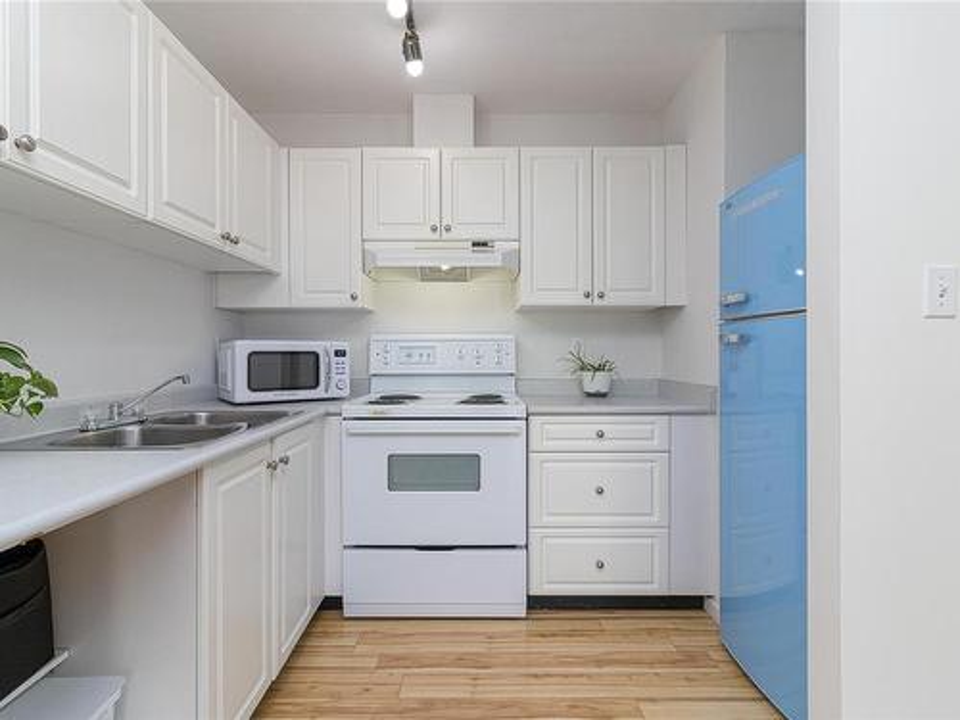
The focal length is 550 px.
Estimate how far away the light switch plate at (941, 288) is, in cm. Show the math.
Opposite edges: (942, 265), (940, 318)
Actual size ≈ 11.9 cm
Size in pixels = √((942 − 940)² + (318 − 265)²) = 53 px
Distance = focal length × actual size ÷ size in pixels = 550 × 11.9 ÷ 53 = 123.5 cm
